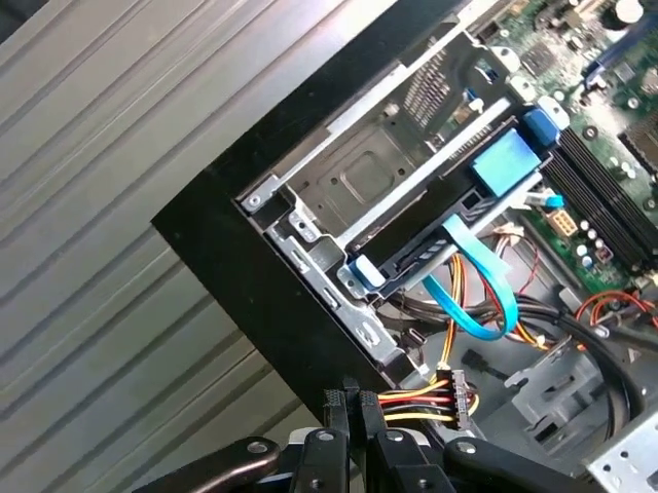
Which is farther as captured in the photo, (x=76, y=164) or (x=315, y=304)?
(x=76, y=164)

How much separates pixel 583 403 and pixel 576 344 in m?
0.08

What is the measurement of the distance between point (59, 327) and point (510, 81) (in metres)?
0.40

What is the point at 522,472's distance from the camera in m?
0.10

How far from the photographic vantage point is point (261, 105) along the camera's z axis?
0.35 meters

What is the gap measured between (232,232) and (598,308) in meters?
0.29

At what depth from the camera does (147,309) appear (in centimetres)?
36.1

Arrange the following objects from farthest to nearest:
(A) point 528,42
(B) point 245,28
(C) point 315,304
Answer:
(B) point 245,28 → (A) point 528,42 → (C) point 315,304

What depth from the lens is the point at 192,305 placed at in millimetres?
359

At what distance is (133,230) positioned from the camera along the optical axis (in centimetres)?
36.0

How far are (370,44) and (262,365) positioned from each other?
27.4 centimetres

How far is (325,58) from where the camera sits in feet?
1.15

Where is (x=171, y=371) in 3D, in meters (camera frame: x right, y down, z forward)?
(-0.141, 0.107, 0.361)

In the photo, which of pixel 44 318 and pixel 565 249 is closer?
pixel 565 249

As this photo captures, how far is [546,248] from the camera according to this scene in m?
0.33

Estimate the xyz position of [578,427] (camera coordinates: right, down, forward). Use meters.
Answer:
(0.196, 0.138, 0.316)

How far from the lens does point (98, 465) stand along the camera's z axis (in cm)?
36.6

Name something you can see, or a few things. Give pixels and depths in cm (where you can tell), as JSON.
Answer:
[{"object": "metal drive cage", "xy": [359, 175], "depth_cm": 34.5}, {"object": "disk", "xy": [427, 211], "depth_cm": 19.5}, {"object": "blue flat data cable", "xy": [495, 269]}]
